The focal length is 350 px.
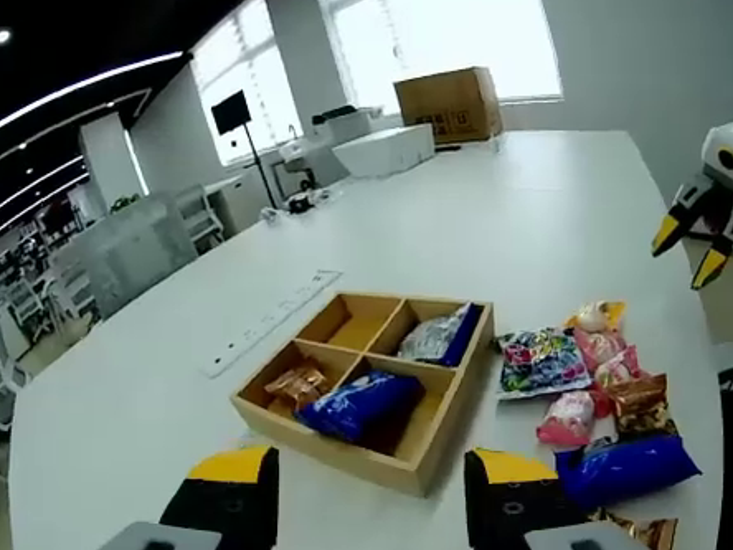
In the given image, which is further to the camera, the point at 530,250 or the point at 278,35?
the point at 278,35

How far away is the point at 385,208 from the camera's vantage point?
0.881 m

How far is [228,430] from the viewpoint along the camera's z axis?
0.331m

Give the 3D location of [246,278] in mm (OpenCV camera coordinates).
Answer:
(-255, 6, 708)

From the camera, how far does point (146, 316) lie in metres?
0.691

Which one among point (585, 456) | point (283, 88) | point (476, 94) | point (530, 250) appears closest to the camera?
point (585, 456)

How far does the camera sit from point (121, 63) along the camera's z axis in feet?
8.584

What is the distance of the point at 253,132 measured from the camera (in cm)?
361.0

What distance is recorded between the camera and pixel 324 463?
271mm

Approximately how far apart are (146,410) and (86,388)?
9.44 inches

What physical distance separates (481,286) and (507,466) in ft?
1.272

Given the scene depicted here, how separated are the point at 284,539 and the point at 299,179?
3466mm

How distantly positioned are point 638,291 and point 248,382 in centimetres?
47.7

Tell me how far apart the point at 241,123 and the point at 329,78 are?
1.024 m

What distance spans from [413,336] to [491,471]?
26.1 cm

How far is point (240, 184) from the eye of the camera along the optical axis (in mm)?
3261

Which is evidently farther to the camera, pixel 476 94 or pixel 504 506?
pixel 476 94

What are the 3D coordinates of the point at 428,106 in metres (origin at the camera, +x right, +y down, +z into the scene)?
(0.322, -0.885, 1.646)

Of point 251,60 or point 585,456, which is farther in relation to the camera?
point 251,60

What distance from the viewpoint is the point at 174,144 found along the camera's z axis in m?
4.555

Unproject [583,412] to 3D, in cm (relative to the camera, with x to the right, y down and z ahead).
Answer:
(17.0, 10.5, 21.6)

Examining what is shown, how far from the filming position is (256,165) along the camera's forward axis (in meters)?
3.502

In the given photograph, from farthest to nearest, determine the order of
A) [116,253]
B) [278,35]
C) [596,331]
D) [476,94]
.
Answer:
[278,35] → [476,94] → [116,253] → [596,331]
